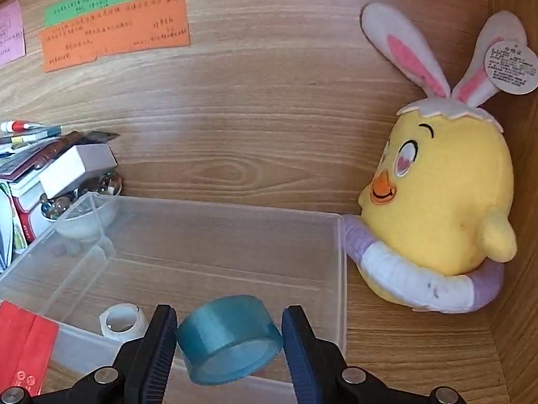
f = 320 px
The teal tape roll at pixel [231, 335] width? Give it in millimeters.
~34mm

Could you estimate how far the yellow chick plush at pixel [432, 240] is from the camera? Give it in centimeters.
~18.5cm

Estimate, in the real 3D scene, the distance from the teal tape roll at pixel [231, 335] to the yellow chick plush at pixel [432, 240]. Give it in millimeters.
~164mm

